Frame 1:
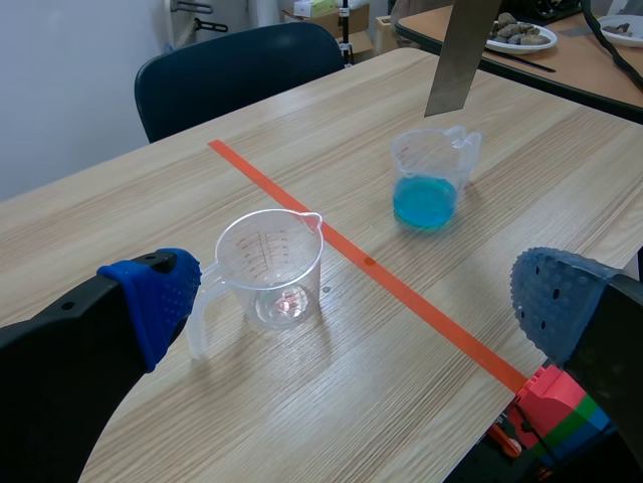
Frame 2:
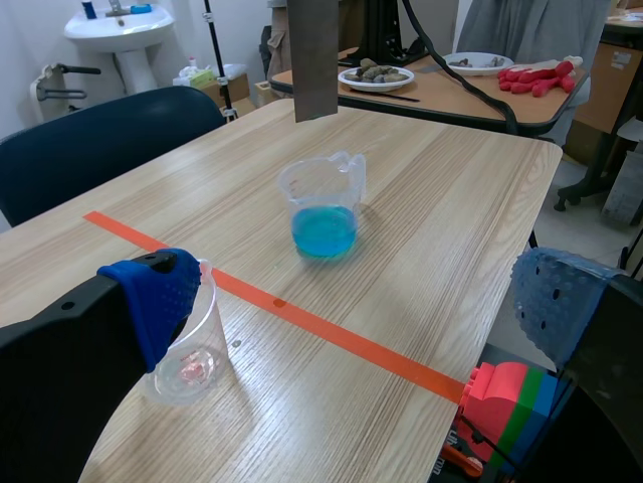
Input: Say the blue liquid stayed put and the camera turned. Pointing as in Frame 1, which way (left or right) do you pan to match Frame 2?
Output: right
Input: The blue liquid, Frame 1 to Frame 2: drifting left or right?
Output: left
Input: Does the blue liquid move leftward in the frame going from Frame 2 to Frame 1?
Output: no
